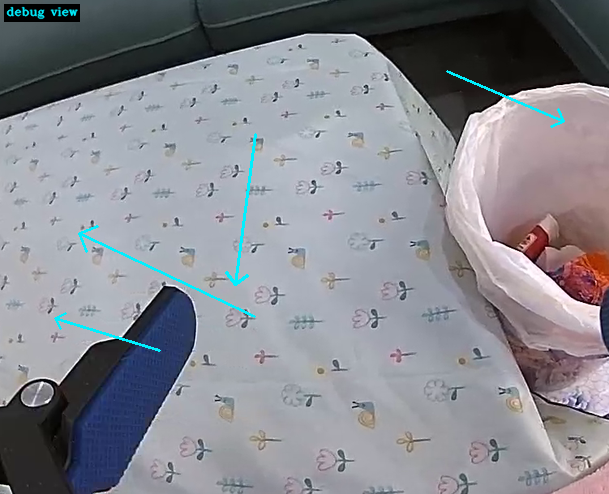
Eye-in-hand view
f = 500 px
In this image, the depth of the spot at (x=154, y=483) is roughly 32.5 cm.
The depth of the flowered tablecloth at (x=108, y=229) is 46.4 cm.
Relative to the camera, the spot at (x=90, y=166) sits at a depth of 52.0 cm.
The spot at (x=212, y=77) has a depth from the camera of 56.3 cm.
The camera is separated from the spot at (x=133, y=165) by 50.6 cm.
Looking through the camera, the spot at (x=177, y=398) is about 35.9 cm away.
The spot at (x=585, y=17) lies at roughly 67.8 cm from the camera.
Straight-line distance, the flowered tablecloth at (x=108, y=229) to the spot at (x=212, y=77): 22.5 cm.
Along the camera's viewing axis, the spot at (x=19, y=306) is 43.2 cm out.
